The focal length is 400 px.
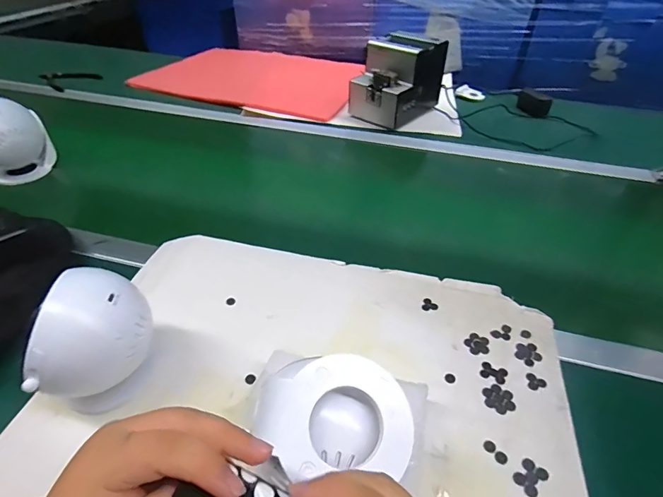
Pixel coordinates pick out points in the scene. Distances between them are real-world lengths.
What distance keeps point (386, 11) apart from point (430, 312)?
947 mm

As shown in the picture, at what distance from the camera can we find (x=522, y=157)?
0.790 metres

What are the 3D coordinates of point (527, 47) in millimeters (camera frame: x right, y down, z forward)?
(518, -531, 1057)

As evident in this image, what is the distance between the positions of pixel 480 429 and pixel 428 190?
92.4cm

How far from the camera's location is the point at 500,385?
39.8cm

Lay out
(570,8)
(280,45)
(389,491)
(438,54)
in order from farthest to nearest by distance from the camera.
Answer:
(280,45) → (570,8) → (438,54) → (389,491)

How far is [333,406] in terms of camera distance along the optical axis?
0.266m

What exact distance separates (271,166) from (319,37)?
39.7 centimetres

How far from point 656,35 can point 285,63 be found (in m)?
0.941

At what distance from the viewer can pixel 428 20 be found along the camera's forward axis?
107.1 centimetres

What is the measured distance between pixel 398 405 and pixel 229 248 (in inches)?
13.36

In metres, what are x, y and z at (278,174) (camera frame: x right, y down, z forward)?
(-0.153, -0.217, 1.166)

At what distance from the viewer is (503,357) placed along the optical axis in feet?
1.385

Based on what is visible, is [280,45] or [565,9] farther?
[280,45]

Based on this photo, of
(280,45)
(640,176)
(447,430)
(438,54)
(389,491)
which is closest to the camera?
(389,491)

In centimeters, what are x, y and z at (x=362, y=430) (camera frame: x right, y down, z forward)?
(2.0, 11.9, 26.1)

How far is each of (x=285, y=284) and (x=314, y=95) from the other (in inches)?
31.16

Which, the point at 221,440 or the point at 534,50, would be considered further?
the point at 534,50

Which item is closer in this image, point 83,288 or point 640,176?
point 83,288

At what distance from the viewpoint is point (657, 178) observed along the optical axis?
71.2 cm

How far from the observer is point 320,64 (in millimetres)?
1174

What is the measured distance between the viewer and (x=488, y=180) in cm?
116.7

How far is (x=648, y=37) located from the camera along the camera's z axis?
3.199 ft
